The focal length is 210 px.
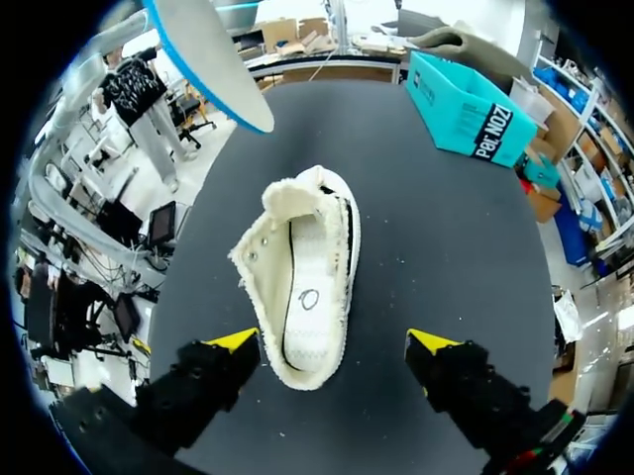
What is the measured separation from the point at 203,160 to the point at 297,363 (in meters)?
2.085

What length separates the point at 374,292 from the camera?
0.244m

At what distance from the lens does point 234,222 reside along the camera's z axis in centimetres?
29.9

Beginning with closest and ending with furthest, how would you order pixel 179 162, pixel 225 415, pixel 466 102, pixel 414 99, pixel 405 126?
pixel 225 415 < pixel 466 102 < pixel 405 126 < pixel 414 99 < pixel 179 162

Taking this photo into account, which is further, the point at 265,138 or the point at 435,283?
the point at 265,138

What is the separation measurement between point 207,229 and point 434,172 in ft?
1.317

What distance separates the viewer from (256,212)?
0.302m

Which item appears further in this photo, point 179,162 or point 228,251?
point 179,162

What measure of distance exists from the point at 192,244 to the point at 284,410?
28.2cm

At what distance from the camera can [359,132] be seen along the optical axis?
0.371m

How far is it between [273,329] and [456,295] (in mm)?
226

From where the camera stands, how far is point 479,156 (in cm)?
32.7

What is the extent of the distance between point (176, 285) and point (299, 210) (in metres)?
0.240

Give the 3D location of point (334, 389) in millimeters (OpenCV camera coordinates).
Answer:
(4, 155, 201)

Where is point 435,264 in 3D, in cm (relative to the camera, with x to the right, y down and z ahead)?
(13.9, 1.5, 25.2)

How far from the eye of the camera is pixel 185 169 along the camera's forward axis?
1584mm

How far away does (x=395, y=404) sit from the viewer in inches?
7.38

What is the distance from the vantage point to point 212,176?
0.351m

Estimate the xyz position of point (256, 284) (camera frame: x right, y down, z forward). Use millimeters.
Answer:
(-67, 28, 177)

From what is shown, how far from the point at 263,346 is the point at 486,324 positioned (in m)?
0.296

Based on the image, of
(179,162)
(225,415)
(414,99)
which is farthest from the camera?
(179,162)

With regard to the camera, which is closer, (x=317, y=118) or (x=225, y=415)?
(x=225, y=415)

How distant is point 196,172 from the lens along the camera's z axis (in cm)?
152.8
